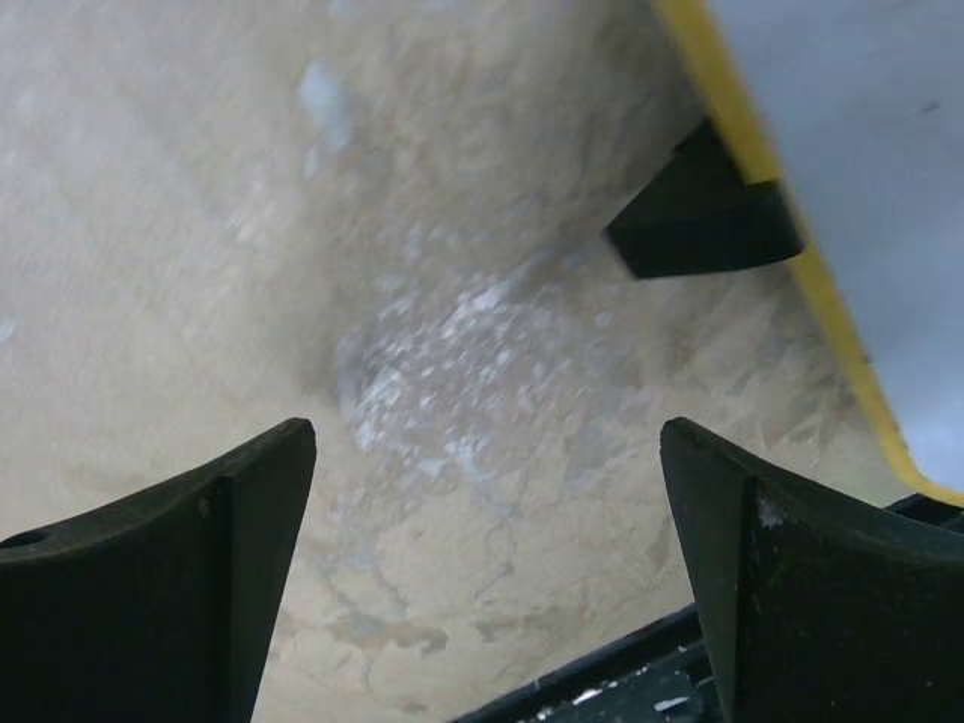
> Does sliding the black block seen at (701, 225) across to the black base rail seen at (634, 693) bring it closer to the camera or take it farther from the camera?
farther
> For horizontal alignment with the stationary gripper, must the black base rail seen at (634, 693) be moved to the left?
yes
> How should the gripper move laterally to back off from the black block seen at (701, 225): to the right or to the left?
left
> Answer up or down. In the frame, which way is the black block seen at (701, 225) from the black base rail seen at (634, 693)?
up
